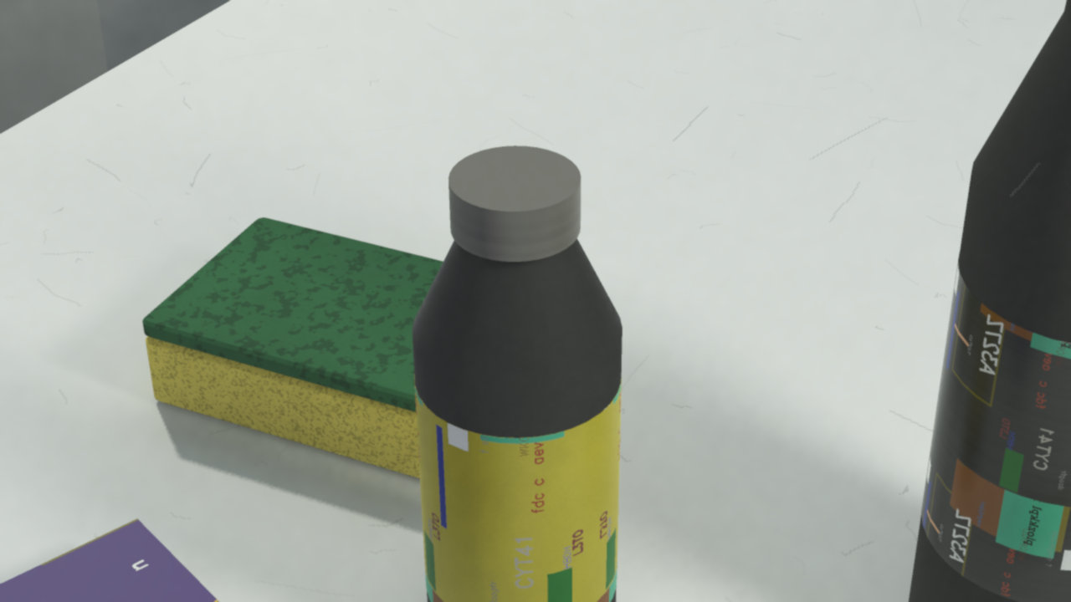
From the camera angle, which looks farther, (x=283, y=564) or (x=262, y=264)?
(x=262, y=264)

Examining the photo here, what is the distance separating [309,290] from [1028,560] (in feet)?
0.79

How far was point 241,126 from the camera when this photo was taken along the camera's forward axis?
0.71 metres

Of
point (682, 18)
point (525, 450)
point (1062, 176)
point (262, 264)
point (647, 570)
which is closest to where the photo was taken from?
point (1062, 176)

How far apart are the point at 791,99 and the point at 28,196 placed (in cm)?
30.4

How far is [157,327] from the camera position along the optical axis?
1.767 ft

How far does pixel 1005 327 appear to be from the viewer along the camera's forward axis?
15.35 inches

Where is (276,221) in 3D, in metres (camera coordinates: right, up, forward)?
(-0.086, 0.026, 0.588)

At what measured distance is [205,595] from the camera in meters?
0.46

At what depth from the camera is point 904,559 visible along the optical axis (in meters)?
0.49

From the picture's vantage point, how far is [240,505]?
51.6cm

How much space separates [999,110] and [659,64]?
14.1 cm

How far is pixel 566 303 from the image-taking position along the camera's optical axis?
0.40m

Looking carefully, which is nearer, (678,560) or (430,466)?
(430,466)

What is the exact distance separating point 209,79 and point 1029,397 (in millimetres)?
444

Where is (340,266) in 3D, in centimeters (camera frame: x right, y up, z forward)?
(-6.2, 1.1, 56.5)

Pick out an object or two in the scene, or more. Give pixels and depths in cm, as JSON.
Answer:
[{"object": "bottle", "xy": [518, 392], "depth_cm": 40.4}]

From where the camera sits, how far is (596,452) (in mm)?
424
